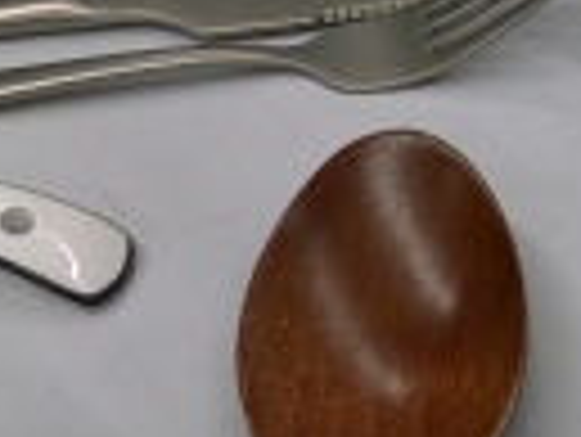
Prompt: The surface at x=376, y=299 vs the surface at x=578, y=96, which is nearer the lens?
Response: the surface at x=376, y=299

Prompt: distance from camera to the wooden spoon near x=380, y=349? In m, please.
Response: 0.143 meters

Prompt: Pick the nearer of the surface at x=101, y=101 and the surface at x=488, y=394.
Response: the surface at x=488, y=394

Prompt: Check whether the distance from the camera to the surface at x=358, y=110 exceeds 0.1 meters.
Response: yes

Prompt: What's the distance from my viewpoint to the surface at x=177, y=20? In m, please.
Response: 0.217 meters

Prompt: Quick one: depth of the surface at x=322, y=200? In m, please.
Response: 0.158 meters

